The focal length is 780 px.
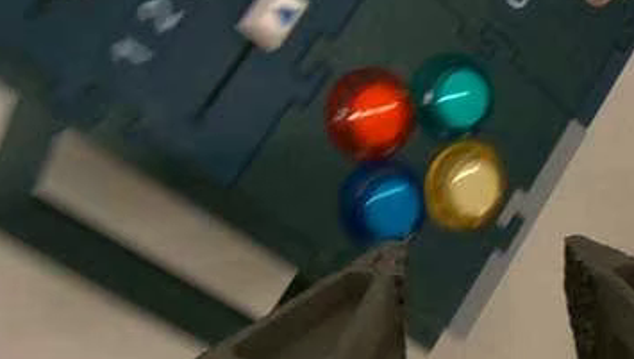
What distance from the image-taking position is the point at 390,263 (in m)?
0.129

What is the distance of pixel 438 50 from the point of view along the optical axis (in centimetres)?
27.8

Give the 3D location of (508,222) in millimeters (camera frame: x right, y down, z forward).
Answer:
(75, 17, 297)

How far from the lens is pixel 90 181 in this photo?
322 millimetres

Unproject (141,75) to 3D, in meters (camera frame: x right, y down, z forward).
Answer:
(-0.053, -0.032, 0.248)

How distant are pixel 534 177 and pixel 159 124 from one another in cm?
14.3

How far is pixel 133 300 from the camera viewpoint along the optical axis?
271mm

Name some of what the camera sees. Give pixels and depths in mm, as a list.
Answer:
- blue button (379,202): 269 mm

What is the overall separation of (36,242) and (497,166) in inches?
6.22

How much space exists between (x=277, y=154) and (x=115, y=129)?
0.052m

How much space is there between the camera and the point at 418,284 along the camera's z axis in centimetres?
28.8

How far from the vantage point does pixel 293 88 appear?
0.865ft

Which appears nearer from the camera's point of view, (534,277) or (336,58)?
(336,58)

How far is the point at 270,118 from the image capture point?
263 millimetres

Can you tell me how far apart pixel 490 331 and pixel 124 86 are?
23.9 cm

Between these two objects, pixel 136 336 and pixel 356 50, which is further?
pixel 136 336

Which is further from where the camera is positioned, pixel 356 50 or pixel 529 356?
pixel 529 356

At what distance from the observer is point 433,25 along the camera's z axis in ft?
0.907
